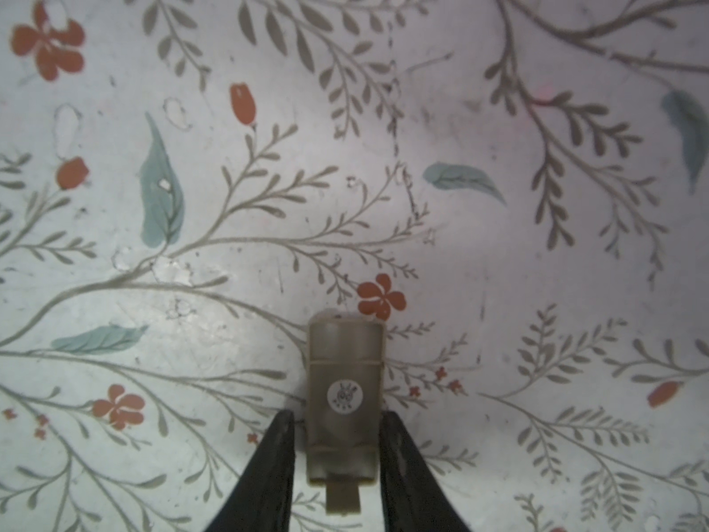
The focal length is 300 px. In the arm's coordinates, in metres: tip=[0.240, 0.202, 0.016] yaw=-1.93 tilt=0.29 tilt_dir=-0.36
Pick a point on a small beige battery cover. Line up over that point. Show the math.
Small beige battery cover: pixel (345, 391)
Spot straight below the gripper: (334, 428)
Offset right in the picture ≈ 0.004 m
Offset up in the picture ≈ 0.013 m
Picture right, in the arm's axes = (cos(yaw), sin(yaw)) = (cos(-1.93), sin(-1.93)) = (-0.352, -0.936)
Picture up, in the arm's axes = (-sin(yaw), cos(yaw)) = (0.936, -0.352)
Move = offset right * picture right + offset up * picture up = 0.004 * (-0.352, -0.936) + 0.013 * (0.936, -0.352) = (0.011, -0.008) m
New position = tip + move = (0.240, 0.202) + (0.011, -0.008) = (0.251, 0.194) m
Distance to move = sqrt(0.011^2 + (-0.008)^2) = 0.014 m
Already lined up (within 0.02 m)? 0.014 < 0.02, so yes
